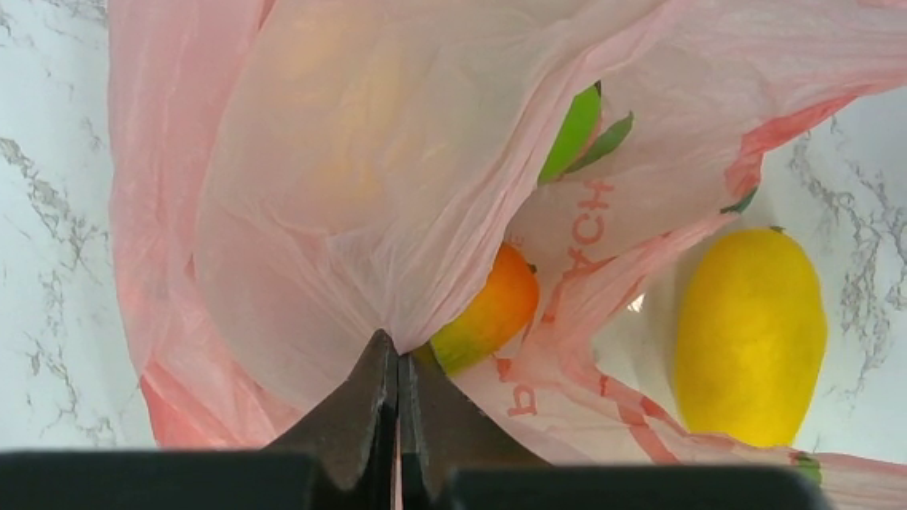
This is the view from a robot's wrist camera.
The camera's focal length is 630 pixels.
- What is the length of the yellow lemon @ (753, 316) at its widest or tallest, whichever is longer?
(A) 2.3 centimetres (B) 4.8 centimetres (C) 9.9 centimetres (D) 1.1 centimetres
- (C) 9.9 centimetres
- Seen from the camera, which is farther off, the pink plastic bag or the yellow lemon @ (753, 316)?
(A) the yellow lemon (B) the pink plastic bag
- (A) the yellow lemon
